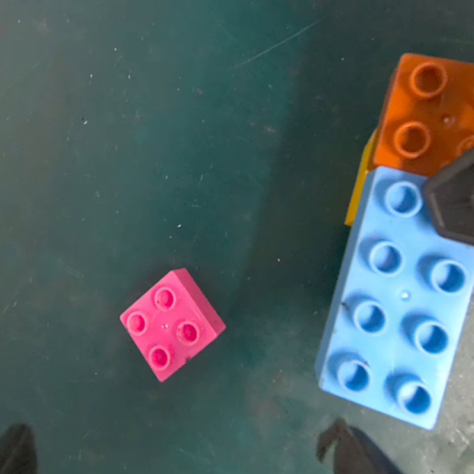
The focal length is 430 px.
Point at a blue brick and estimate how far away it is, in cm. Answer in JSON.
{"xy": [408, 273], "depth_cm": 11.7}
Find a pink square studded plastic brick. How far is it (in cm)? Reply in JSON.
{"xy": [173, 323], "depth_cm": 17.7}
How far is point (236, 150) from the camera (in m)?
0.191
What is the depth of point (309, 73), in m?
0.184
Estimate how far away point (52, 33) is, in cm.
22.4
